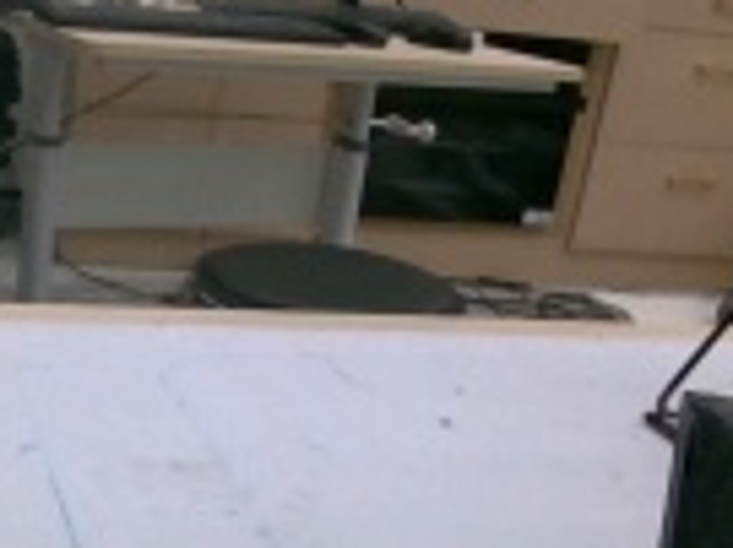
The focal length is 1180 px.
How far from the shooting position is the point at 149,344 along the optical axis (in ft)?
1.45

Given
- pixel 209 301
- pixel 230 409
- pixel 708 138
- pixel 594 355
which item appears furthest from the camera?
pixel 708 138

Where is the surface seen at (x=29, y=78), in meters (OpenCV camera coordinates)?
(-0.560, -0.326, 1.933)

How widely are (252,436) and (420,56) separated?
1.44 meters

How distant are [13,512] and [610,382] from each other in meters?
0.26

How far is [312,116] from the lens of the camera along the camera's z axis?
8.550ft

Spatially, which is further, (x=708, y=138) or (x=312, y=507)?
(x=708, y=138)

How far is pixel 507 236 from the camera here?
321.3 centimetres

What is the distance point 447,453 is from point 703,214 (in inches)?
122.34

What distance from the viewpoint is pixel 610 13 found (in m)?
3.08

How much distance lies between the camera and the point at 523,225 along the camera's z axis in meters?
3.23

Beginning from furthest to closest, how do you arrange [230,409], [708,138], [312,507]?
[708,138] > [230,409] > [312,507]

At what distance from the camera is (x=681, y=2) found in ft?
10.35

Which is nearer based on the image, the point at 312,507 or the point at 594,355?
the point at 312,507

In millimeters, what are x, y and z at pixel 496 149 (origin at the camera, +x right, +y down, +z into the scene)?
(308, -306, 3155)

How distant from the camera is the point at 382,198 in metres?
3.08

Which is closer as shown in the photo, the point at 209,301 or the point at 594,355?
the point at 594,355

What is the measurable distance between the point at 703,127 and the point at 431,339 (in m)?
2.93

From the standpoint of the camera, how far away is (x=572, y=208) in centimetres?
324.3

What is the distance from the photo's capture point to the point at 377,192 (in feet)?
10.09

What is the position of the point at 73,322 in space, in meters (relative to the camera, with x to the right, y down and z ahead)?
(-0.117, 0.019, 0.458)

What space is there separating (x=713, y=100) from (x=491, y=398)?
2.99m

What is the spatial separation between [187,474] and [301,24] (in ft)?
5.10
